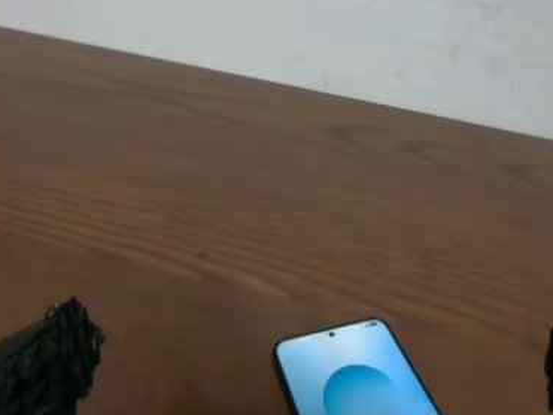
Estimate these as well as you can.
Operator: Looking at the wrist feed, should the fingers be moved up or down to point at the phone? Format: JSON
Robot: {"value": "down"}
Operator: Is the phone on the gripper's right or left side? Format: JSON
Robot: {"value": "right"}
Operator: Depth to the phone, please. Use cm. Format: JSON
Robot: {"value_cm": 26}
